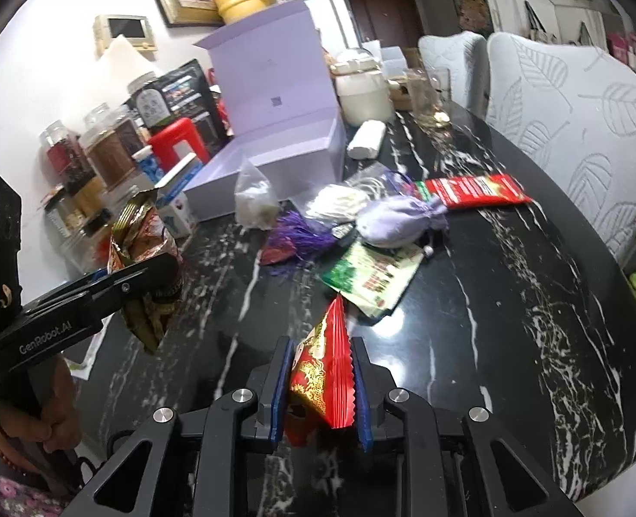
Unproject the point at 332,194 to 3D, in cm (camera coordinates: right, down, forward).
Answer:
(1.5, -6.8, 27.8)

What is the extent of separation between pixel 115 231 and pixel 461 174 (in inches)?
13.71

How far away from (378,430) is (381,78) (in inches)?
20.47

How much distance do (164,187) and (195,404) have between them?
0.285 meters

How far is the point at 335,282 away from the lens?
200mm

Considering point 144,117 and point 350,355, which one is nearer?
point 350,355

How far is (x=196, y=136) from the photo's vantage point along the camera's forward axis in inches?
16.33

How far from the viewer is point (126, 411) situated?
0.172 metres

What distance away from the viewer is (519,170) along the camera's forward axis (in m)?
0.259

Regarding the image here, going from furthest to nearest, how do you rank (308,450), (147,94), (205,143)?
1. (205,143)
2. (147,94)
3. (308,450)

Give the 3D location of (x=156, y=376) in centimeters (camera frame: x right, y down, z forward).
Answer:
(-15.0, 10.7, 19.5)

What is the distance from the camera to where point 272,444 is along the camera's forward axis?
0.191 feet

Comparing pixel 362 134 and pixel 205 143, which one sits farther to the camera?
pixel 205 143

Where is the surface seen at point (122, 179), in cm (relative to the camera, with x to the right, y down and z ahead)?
(-28.7, -12.1, 30.2)

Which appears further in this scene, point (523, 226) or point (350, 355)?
point (523, 226)

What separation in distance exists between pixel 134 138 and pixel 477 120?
2.038ft

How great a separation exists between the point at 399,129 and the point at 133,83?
0.484 metres

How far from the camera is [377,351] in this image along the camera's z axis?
163mm

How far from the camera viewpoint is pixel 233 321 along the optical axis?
21.8 cm

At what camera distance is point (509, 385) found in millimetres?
115

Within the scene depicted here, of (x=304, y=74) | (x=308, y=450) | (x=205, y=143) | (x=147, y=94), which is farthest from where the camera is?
(x=205, y=143)

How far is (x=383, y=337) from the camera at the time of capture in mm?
169
